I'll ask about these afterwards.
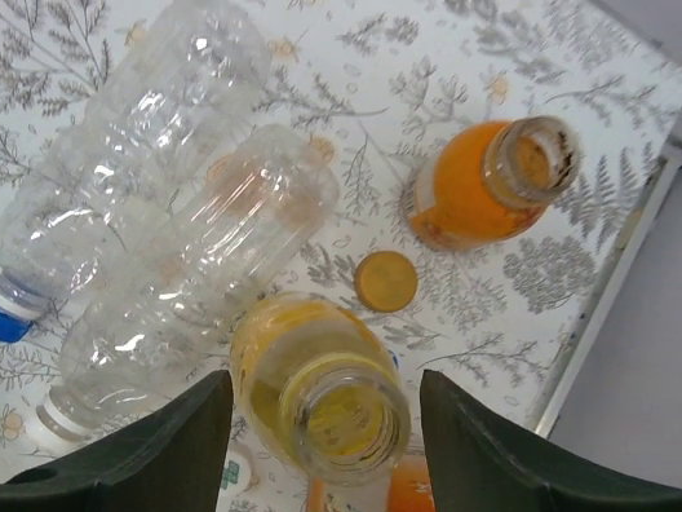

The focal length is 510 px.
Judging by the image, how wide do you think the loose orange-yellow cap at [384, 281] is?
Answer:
About 1.6 inches.
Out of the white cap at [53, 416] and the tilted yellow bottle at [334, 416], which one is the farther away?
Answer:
The white cap.
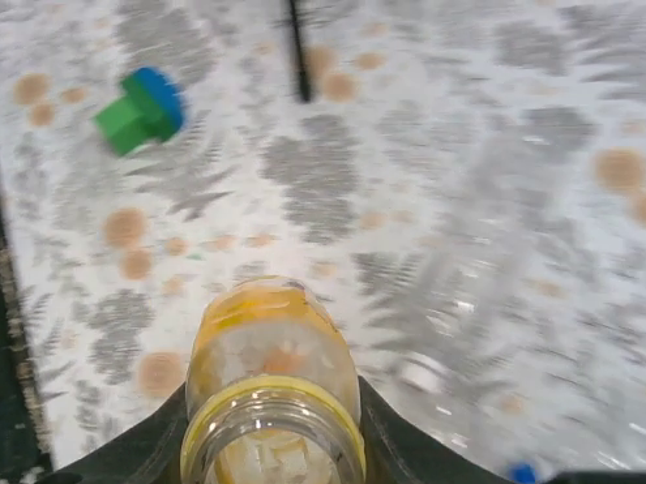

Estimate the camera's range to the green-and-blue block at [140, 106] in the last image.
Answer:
About 18.6 inches.
